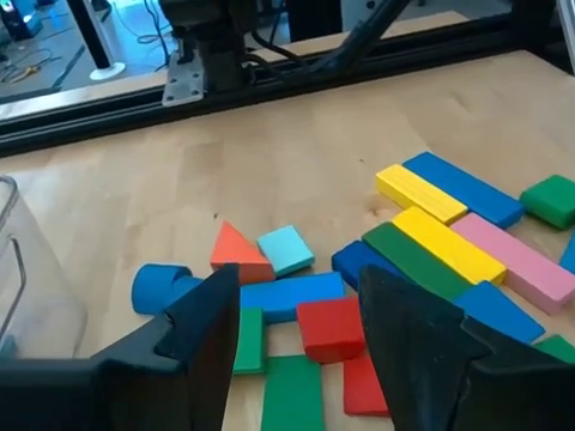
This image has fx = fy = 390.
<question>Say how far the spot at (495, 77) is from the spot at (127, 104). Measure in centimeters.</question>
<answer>approx. 43.7 cm</answer>
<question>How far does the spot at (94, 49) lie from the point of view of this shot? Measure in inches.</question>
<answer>approx. 121.8 in</answer>
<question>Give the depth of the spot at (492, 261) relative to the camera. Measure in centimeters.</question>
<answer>approx. 23.9 cm</answer>
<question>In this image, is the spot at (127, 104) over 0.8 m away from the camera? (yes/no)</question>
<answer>no</answer>
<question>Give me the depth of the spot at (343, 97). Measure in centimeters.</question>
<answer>approx. 44.8 cm</answer>
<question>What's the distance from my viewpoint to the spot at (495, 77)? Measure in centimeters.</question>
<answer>approx. 43.8 cm</answer>
